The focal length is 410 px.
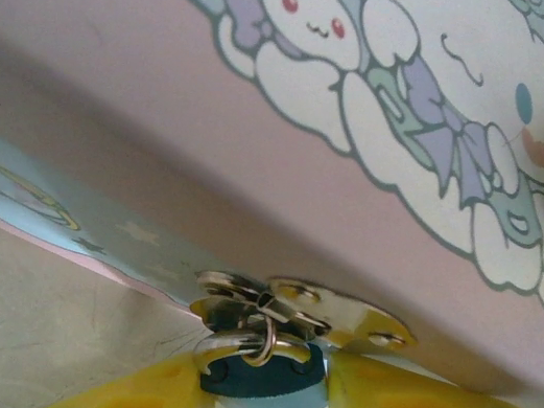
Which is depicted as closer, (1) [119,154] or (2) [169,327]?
(1) [119,154]

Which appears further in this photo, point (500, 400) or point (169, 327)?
point (169, 327)

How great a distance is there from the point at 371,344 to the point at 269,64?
0.051m

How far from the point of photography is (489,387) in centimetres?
6.3

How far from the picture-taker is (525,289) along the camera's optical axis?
57mm

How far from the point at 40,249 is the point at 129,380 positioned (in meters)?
0.037

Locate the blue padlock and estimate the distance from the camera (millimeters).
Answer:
(270,381), 78 millimeters

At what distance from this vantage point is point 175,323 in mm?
103

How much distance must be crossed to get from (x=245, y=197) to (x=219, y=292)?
1.25 inches

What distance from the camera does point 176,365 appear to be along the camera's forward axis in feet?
0.263

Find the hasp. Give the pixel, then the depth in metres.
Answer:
[299,312], 0.065 metres

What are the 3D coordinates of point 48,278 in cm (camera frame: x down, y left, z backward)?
(1.7, 5.0, -8.9)

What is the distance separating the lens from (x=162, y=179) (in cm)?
4.0

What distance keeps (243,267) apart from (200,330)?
2.32 inches

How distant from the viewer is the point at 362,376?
0.245 feet

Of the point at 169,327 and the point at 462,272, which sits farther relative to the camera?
the point at 169,327

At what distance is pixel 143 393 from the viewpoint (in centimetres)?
7.0

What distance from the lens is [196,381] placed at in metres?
0.074

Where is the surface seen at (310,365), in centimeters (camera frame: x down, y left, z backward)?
(3.2, -0.8, -7.9)
